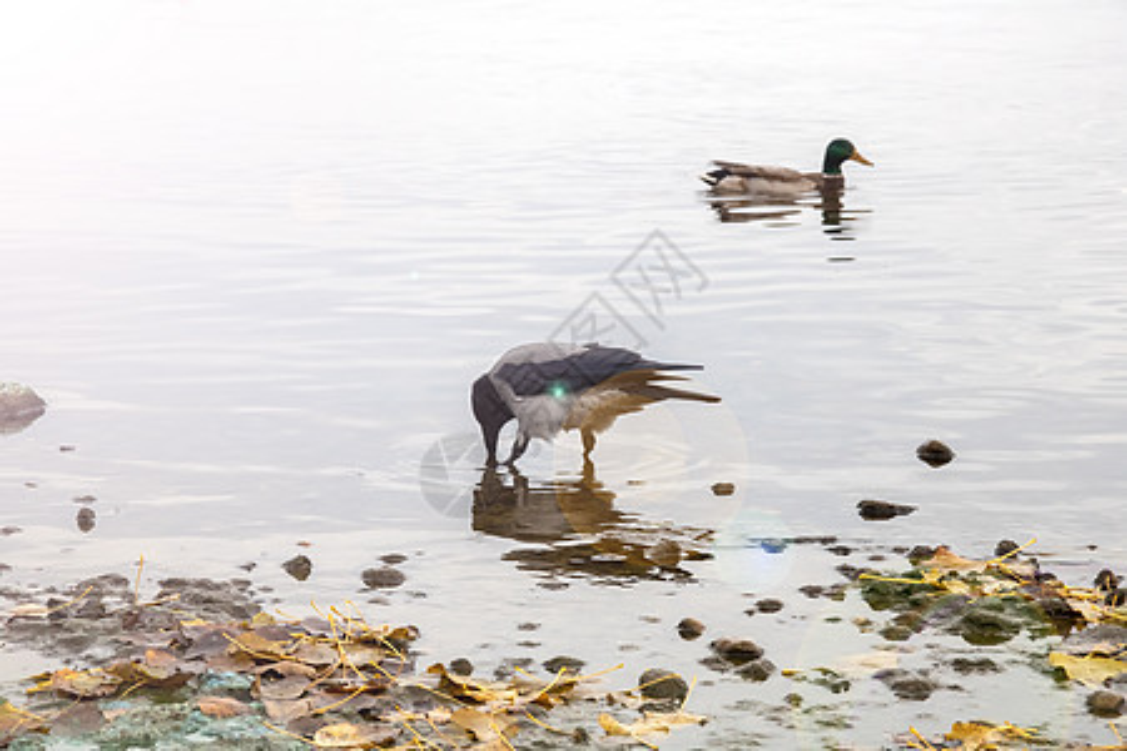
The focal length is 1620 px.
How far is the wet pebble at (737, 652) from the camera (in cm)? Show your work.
Endpoints: (710, 648), (764, 652)
Physical size ≈ 21.3 cm
Size in the image = √((764 - 710)² + (652 - 648)²) = 54 px
Depth = focal length · physical size / size in the image = 1620 · 21.3 / 54 = 639.0 cm
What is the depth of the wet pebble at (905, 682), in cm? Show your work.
Endpoints: (874, 675), (935, 690)
Physical size ≈ 23.1 cm
Size in the image = √((935 - 874)² + (690 - 675)²) = 63 px
Depth = focal length · physical size / size in the image = 1620 · 23.1 / 63 = 594.0 cm
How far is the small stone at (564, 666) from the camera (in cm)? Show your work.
Endpoints: (542, 664), (585, 665)
Physical size ≈ 16.4 cm
Size in the image = √((585 - 542)² + (665 - 664)²) = 43 px
Depth = focal length · physical size / size in the image = 1620 · 16.4 / 43 = 617.9 cm
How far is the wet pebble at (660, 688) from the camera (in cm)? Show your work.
Endpoints: (638, 682), (688, 689)
Physical size ≈ 18.6 cm
Size in the image = √((688 - 638)² + (689 - 682)²) = 50 px
Depth = focal length · physical size / size in the image = 1620 · 18.6 / 50 = 602.6 cm
